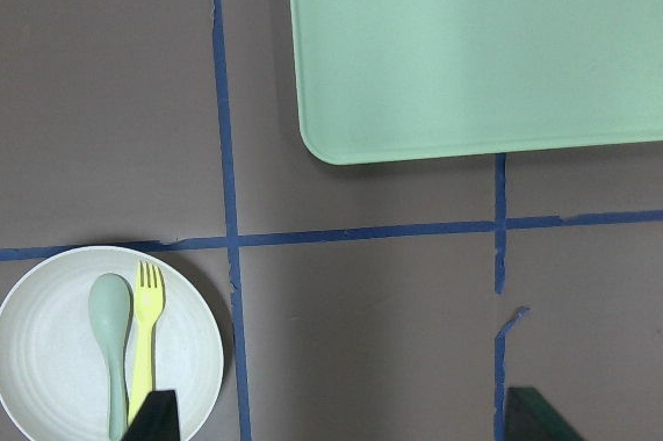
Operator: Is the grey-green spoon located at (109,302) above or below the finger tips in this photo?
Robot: Above.
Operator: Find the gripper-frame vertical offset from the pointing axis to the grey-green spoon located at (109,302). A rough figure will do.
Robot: 2 inches down.
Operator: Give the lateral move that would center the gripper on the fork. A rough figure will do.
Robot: 6 inches to the left.
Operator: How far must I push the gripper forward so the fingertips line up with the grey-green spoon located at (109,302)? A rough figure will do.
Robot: 12 inches.
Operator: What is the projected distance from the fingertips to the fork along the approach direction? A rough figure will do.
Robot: 12 inches.
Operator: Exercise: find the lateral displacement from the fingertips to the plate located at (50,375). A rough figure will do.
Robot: 10 inches to the left.
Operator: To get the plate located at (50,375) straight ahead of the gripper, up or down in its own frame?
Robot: Down.
